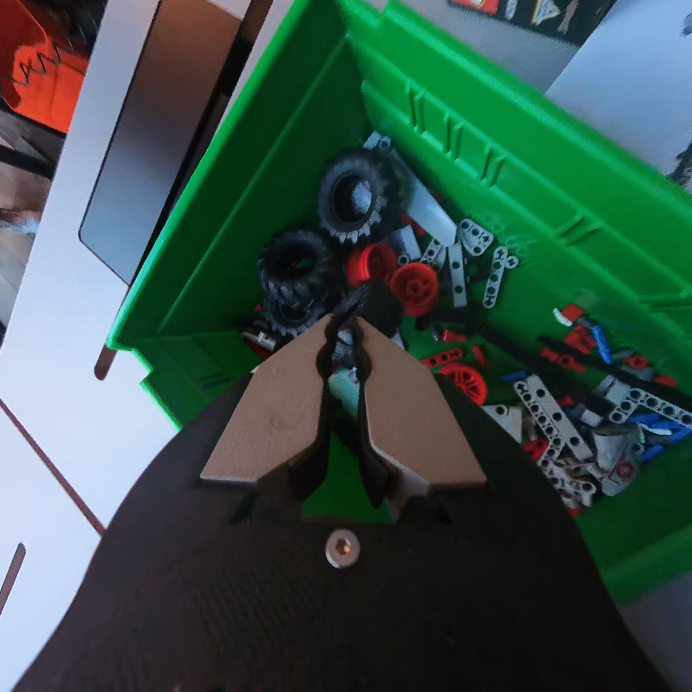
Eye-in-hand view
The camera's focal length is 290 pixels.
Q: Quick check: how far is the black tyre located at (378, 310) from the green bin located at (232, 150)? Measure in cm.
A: About 10.5 cm apart.
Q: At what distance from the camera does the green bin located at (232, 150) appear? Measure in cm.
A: The depth is 14.0 cm.
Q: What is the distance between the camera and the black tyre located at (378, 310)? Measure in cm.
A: 15.1 cm.
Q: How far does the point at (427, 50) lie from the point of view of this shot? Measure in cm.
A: Depth: 10.7 cm.
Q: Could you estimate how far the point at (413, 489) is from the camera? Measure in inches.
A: The point at (413, 489) sits about 2.6 in away.
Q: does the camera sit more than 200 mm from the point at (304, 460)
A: no
